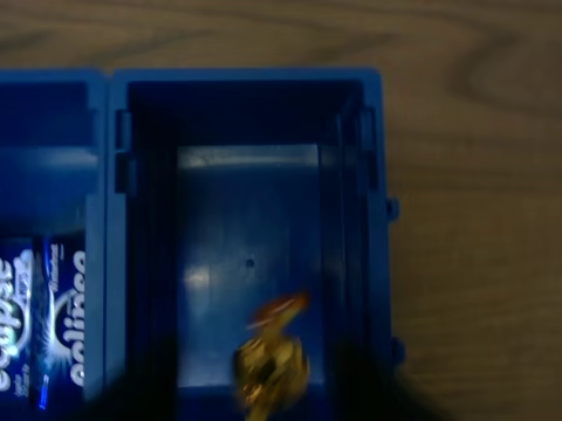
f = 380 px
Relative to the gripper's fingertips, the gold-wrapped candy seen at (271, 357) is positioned 0.3 cm to the right, 6.2 cm down and 4.6 cm forward.
